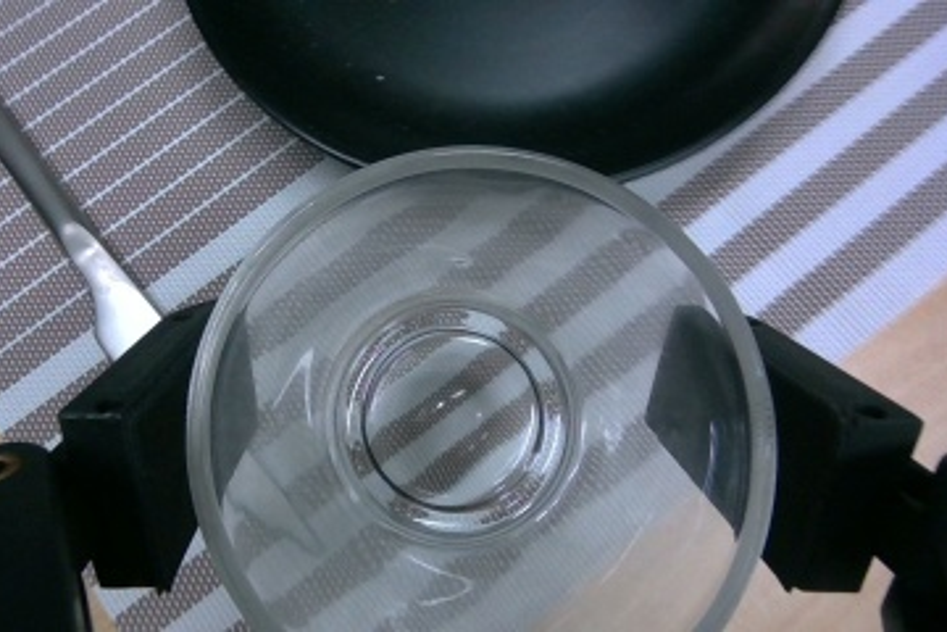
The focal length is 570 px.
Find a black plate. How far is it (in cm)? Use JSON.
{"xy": [503, 67], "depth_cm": 18.4}
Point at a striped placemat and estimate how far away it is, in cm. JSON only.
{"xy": [845, 169], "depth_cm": 17.8}
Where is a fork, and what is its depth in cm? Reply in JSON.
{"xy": [43, 185], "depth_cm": 18.5}
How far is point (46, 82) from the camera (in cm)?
19.9
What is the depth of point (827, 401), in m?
0.069
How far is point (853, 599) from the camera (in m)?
0.158
